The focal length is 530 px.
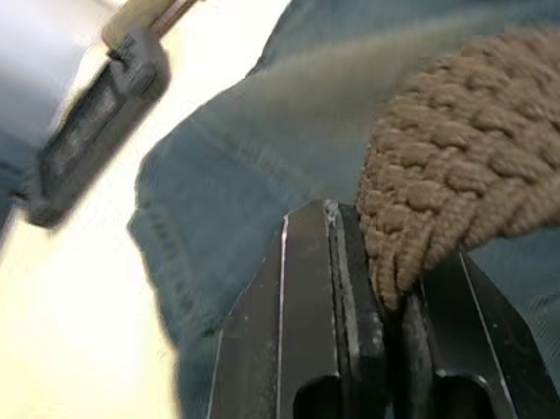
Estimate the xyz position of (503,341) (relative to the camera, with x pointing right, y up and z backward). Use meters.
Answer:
(0.027, -0.016, -0.061)

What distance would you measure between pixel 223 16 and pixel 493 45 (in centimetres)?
44.1

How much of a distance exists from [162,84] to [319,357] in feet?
1.54

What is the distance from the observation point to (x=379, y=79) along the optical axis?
0.711ft

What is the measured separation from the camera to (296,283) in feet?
0.22

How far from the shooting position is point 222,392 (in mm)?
61

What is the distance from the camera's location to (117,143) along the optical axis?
0.52 meters

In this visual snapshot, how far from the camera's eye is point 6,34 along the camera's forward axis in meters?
0.86

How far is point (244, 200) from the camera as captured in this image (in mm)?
275

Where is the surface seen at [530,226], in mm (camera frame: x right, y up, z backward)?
(28, -2, -55)

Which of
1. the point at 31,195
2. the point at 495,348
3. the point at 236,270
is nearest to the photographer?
the point at 495,348

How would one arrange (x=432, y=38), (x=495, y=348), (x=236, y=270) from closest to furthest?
1. (x=495, y=348)
2. (x=432, y=38)
3. (x=236, y=270)

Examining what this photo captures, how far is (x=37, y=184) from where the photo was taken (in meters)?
0.54

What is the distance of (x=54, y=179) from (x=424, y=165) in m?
0.53

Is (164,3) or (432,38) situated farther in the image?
(164,3)

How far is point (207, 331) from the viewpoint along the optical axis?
23.6cm

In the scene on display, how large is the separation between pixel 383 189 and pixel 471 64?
19 millimetres

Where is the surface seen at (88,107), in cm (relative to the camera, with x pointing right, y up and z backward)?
(-19.1, 10.3, -54.0)

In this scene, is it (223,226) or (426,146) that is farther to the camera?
(223,226)

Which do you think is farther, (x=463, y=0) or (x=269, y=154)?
(x=269, y=154)

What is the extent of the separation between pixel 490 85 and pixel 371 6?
0.758 feet

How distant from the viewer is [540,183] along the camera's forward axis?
5.5 centimetres

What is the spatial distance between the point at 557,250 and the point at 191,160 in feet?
0.80
